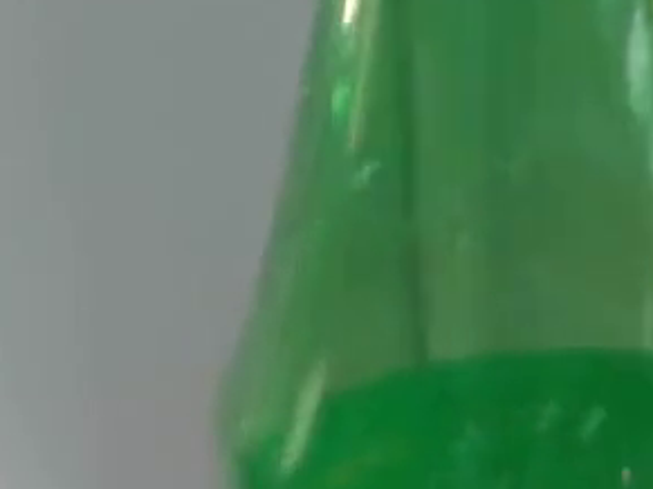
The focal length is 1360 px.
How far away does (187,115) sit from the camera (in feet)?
1.051

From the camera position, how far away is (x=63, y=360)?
1.220ft

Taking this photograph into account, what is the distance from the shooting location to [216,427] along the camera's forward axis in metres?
0.346

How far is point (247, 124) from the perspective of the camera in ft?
1.023

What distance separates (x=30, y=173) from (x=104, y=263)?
0.031 m

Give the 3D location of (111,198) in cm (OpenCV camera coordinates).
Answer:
(-5.4, -1.2, 34.2)

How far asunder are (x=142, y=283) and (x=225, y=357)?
0.096 feet

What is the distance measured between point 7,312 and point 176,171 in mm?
82

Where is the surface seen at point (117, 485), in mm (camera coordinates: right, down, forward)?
(-58, 68, 377)

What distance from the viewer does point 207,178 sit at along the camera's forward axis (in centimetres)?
32.3

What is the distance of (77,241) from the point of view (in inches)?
13.93

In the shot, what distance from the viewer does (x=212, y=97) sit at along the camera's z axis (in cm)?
31.4

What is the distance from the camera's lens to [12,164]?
1.173 ft

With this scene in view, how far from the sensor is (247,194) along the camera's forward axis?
0.318m

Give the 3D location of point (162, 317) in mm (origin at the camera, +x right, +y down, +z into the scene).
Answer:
(-42, 19, 347)
